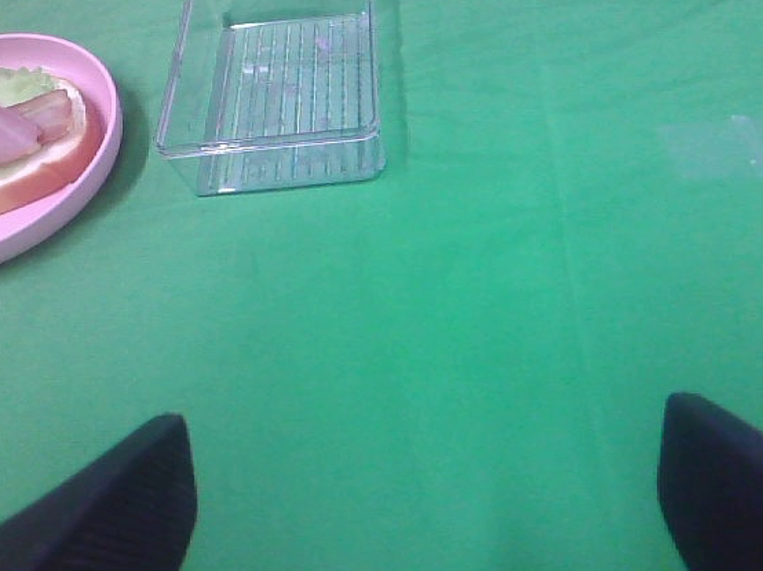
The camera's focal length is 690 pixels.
### How far from the tips of my gripper is the plate at <6, 235> in centimetres? Reply in plain English.
Something like 36.6 cm.

### Check whether the bread slice at <21, 182> lies right of the TCP.
nope

### If we only count the gripper's forward direction, how far is the bread slice at <21, 182> from the fingertips in centimetres? Reply in plain English.
33.0 cm forward.

